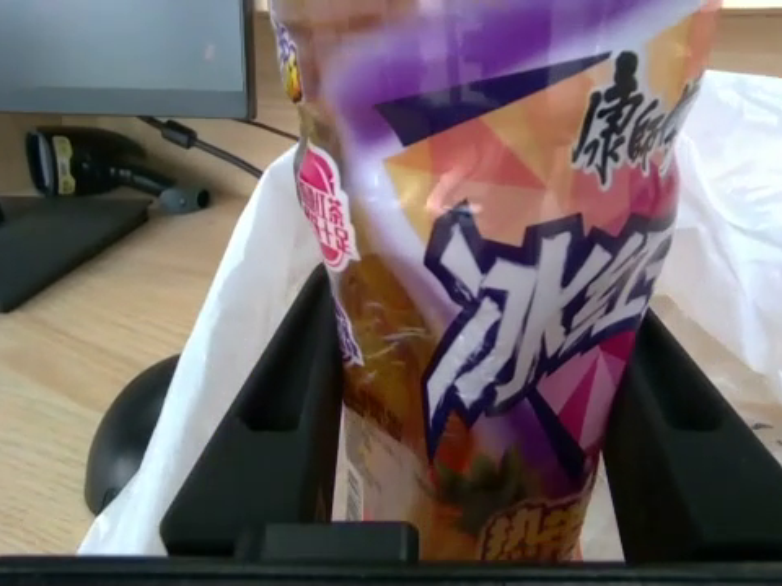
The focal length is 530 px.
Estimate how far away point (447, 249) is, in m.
0.066
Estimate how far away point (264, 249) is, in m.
0.140
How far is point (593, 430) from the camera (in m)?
0.089
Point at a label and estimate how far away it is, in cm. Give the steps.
Location: (323, 197)
Edges: (306, 149), (346, 265)
Size in the image = √((346 - 306)² + (265 - 149)²) = 123 px
Real size ≈ 1.7 cm
Distance from the camera = focal length · real size / size in the image = 530 · 1.7 / 123 = 7.3 cm
